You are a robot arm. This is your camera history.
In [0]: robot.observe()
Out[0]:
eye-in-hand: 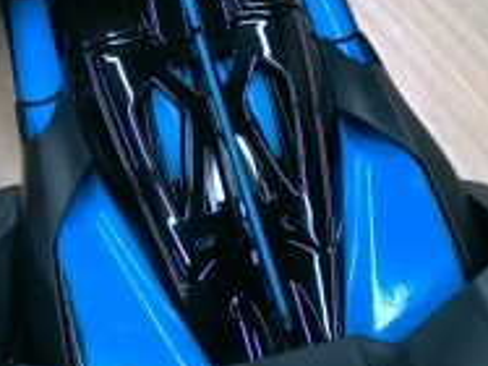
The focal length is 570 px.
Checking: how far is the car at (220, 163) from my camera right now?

About 77 millimeters

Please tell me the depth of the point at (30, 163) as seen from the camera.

About 78 millimeters

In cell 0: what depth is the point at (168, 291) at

About 71 millimeters

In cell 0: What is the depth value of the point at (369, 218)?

About 77 millimeters

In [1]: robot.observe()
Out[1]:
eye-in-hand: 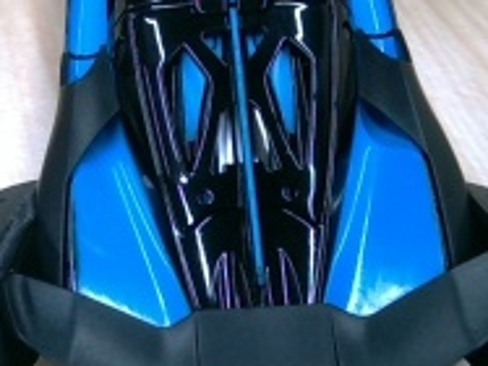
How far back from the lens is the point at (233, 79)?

About 81 millimeters

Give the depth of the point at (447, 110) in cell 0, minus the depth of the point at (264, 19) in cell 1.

43 millimeters

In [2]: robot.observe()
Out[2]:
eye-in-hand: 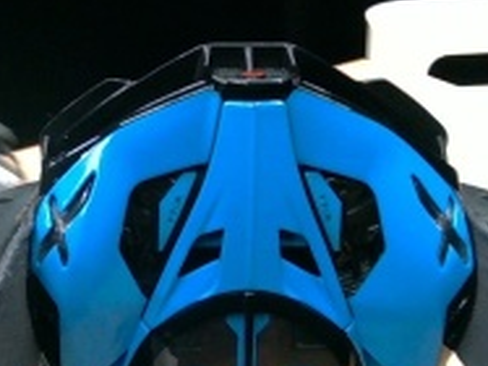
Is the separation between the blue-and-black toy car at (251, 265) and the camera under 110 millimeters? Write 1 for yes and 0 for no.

1

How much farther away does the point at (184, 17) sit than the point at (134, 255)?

About 1367 millimeters

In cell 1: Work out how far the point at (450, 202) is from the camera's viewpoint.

About 81 millimeters

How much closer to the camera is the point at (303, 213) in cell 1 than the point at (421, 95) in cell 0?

52 millimeters

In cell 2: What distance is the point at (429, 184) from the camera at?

About 76 millimeters

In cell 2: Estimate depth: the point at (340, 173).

About 73 millimeters

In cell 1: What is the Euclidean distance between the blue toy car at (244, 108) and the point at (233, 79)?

About 5 millimeters

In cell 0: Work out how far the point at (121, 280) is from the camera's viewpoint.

About 71 millimeters

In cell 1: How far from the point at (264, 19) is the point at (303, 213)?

About 30 millimeters

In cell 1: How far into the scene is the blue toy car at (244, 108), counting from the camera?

About 80 millimeters

